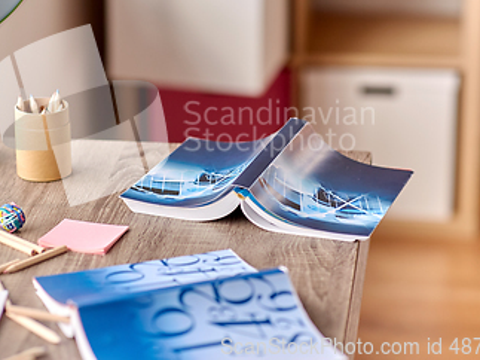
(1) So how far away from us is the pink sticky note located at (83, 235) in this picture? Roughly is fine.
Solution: Approx. 1.4m
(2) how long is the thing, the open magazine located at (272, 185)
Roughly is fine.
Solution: Approx. 0.3m
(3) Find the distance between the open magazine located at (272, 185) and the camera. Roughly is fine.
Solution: Approx. 1.4m
